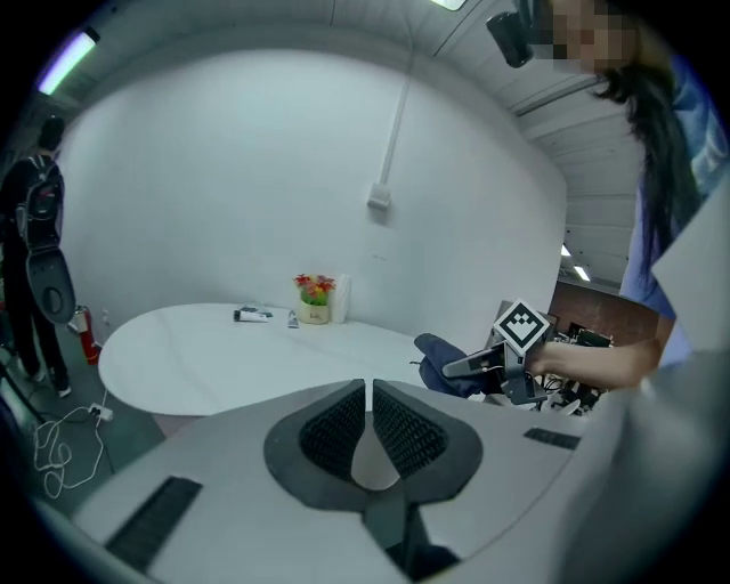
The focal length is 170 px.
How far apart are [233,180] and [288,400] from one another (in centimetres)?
89.3

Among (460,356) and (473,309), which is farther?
(473,309)

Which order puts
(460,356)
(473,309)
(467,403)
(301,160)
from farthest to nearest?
(473,309) → (301,160) → (460,356) → (467,403)

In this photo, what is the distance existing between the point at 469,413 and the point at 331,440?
0.07 m

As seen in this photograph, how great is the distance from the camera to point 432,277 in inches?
33.44

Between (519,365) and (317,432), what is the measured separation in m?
0.28

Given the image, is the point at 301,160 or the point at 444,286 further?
the point at 444,286

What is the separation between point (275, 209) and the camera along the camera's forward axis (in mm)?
624

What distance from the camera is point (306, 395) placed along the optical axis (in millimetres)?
83

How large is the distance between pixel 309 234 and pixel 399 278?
17.86 inches

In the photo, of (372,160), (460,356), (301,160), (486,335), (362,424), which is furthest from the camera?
(486,335)

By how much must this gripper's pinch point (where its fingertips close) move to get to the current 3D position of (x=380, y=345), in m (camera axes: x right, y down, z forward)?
(0.041, 0.138, 0.521)

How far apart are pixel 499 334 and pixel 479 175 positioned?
1025 millimetres

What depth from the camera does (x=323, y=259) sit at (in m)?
0.72

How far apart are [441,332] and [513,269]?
0.71 meters

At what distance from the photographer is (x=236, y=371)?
1.045 feet

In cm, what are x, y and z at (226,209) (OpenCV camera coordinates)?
(-60.1, -36.3, 57.1)

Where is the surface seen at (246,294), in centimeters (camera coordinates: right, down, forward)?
(-53.4, 0.3, 67.6)

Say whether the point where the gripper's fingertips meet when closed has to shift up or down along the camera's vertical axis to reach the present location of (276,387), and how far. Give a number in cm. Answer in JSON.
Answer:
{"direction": "down", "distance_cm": 14.6}

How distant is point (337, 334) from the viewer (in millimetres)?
630

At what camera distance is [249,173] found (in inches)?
21.93

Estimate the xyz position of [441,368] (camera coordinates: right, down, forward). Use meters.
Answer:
(0.144, 0.145, 0.302)

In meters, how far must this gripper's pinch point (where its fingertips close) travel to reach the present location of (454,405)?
0.05

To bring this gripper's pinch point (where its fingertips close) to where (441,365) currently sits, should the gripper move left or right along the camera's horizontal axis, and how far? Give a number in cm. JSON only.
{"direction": "right", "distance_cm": 13.6}

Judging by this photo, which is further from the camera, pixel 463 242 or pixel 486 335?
pixel 486 335

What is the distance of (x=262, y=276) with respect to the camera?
0.68 m

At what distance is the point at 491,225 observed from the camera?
2.829 ft
